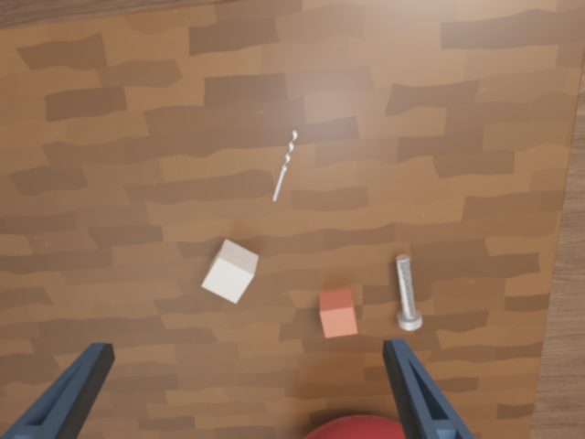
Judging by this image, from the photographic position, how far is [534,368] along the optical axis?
476 mm

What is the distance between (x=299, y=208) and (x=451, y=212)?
134mm

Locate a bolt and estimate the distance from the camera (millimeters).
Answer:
(409, 310), 434 millimeters

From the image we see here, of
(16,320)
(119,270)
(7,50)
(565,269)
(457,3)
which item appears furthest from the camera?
(565,269)

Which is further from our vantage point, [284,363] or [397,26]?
[284,363]

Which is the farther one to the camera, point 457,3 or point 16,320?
point 16,320

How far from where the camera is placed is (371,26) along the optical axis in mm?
348

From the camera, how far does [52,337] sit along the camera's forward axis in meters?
0.493

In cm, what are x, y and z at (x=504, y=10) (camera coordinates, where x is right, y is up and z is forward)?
(15.5, 15.3, 33.8)

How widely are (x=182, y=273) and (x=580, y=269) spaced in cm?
109.5

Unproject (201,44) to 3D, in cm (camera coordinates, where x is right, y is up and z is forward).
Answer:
(-7.1, 13.7, 36.0)

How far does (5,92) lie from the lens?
0.384 meters

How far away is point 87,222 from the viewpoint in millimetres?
432

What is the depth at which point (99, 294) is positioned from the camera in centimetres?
46.6

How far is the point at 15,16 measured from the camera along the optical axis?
38.42 inches

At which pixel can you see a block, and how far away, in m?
(230, 271), 0.405 m

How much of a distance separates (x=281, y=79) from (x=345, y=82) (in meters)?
0.050

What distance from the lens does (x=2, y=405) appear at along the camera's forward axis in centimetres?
54.1
